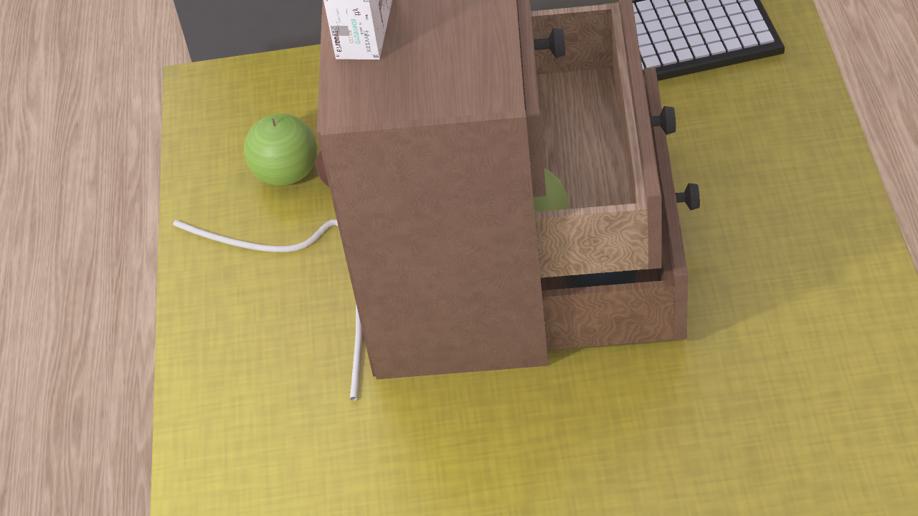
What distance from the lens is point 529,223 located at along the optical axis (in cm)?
140.8

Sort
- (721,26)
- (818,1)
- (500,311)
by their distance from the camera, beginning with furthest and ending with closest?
(818,1) → (721,26) → (500,311)

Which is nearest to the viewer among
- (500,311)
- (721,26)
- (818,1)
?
(500,311)

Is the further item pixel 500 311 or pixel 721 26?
pixel 721 26

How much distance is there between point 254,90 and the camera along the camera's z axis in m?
1.867

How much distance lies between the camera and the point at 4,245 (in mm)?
2775

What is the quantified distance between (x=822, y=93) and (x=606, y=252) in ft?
1.474

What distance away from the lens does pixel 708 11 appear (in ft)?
6.104

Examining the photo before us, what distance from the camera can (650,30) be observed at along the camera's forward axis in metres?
1.844

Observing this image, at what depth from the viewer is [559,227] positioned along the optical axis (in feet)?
4.706

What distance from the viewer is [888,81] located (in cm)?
282.8

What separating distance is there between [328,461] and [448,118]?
1.268ft

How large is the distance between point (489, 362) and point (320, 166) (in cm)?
31.1

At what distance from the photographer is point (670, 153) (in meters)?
1.738

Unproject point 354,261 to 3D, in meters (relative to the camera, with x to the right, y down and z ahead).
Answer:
(-0.094, 0.004, 1.442)

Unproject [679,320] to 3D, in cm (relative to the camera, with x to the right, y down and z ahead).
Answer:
(21.2, 6.0, 153.8)

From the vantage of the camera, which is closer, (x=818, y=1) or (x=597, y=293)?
(x=597, y=293)

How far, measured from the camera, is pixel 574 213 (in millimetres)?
1424

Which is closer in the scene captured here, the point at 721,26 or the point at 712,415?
the point at 712,415

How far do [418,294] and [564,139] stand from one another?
0.239 meters

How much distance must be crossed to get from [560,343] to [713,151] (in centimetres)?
31.6

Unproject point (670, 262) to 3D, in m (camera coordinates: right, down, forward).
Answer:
(0.201, 0.004, 1.521)

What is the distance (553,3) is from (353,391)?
0.819 meters
